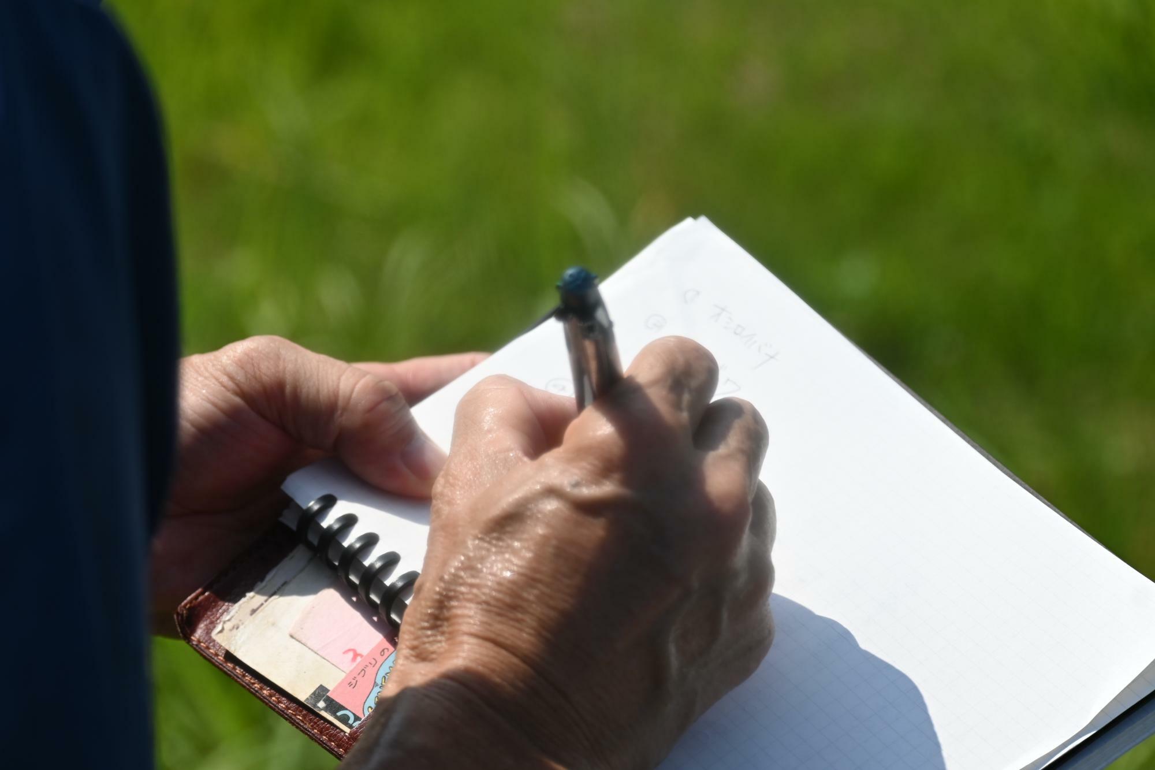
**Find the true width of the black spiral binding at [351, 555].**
About 1.5 cm

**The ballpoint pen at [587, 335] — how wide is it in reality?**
About 1.1 cm

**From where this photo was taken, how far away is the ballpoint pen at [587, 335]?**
About 42.5 cm

